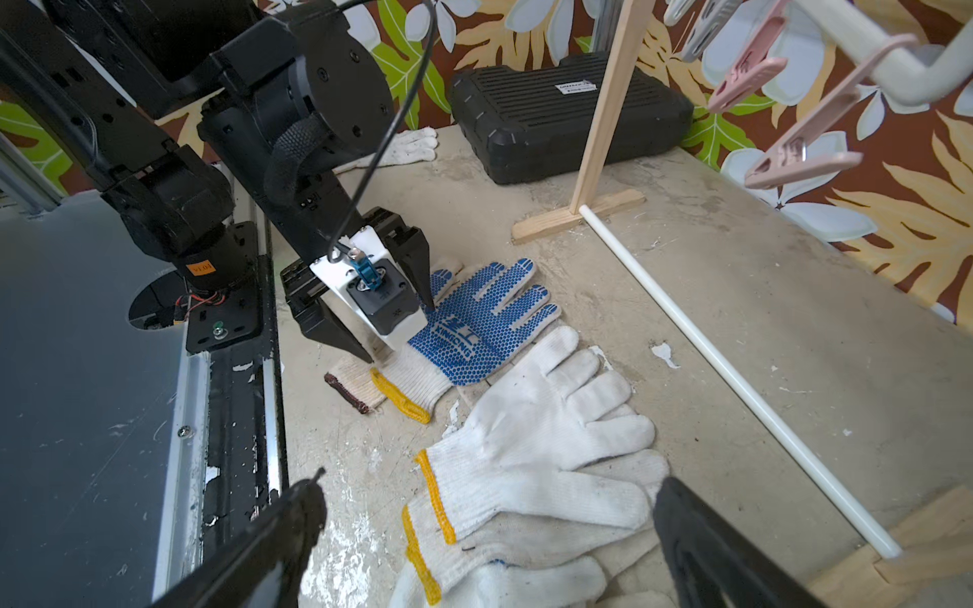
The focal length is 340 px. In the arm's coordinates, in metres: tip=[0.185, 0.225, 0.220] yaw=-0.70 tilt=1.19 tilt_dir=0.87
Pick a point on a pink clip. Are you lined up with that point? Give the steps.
Pink clip: pixel (755, 68)
Going straight down, the gripper lands at: (483, 573)
Offset right in the image ≈ 0.161 m
Offset up in the image ≈ 0.214 m
Image right, in the arm's axes = (cos(yaw), sin(yaw)) = (cos(-0.70), sin(-0.70)) = (0.765, -0.644)
Image up, in the arm's axes = (-sin(yaw), cos(yaw)) = (0.644, 0.765)
Move = offset right · image right + offset up · image up = 0.161 · (0.765, -0.644) + 0.214 · (0.644, 0.765) = (0.261, 0.060) m
Target = tip + move = (0.185, 0.225) + (0.261, 0.060) = (0.446, 0.285) m
Distance to move = √(0.261² + 0.060²) = 0.268 m
Lined up (within 0.02 m)? 0.268 ≥ 0.02, so no
